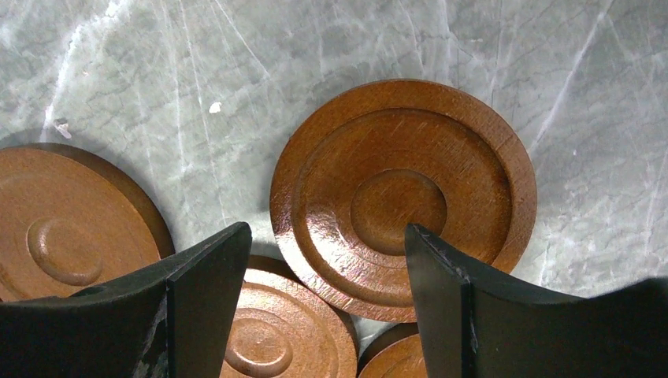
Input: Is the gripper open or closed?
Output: It is open.
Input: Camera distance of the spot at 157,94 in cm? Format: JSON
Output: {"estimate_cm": 14.8}
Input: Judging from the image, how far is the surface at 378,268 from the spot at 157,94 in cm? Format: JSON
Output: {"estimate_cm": 12.4}
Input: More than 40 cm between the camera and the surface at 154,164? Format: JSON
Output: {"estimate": false}
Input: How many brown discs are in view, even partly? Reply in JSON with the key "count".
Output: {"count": 4}
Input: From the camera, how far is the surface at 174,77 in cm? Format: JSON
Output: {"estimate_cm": 14.4}
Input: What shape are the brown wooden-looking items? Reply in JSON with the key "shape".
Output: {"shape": "round"}
